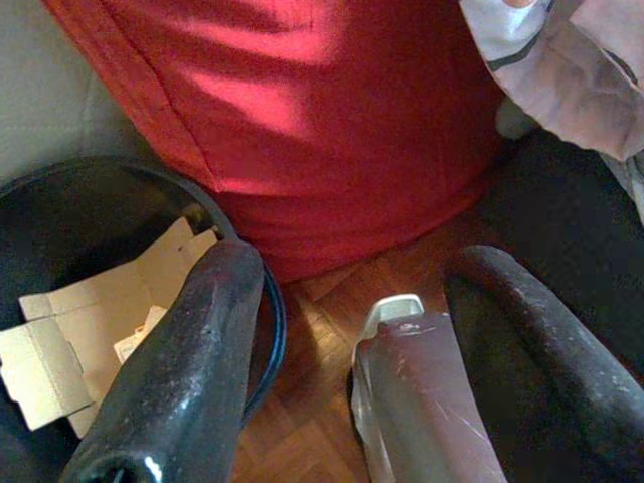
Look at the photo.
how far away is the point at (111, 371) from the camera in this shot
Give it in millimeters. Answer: Roughly 442 millimeters.
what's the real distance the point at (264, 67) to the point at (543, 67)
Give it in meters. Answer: Roughly 0.186 meters.
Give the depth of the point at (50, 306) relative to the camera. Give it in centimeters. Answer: Roughly 43.9 centimeters.
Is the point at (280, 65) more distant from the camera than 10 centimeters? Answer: Yes.
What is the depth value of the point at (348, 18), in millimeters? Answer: Roughly 256 millimeters.
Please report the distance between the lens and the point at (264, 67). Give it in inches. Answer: Roughly 10.2 inches.
